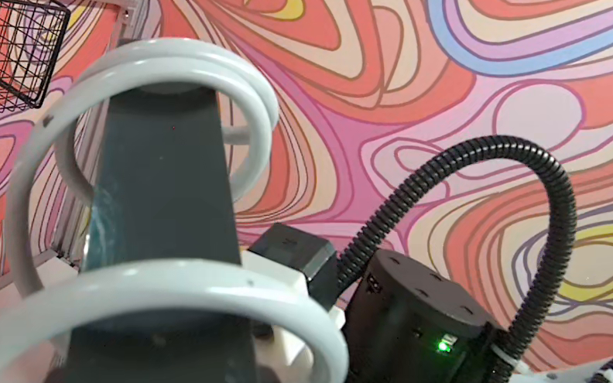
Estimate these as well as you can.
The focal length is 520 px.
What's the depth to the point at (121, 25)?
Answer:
79.9 centimeters
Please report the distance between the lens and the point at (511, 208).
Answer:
77.8 centimeters
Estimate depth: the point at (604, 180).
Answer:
75.7 centimeters
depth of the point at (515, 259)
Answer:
79.1 centimeters
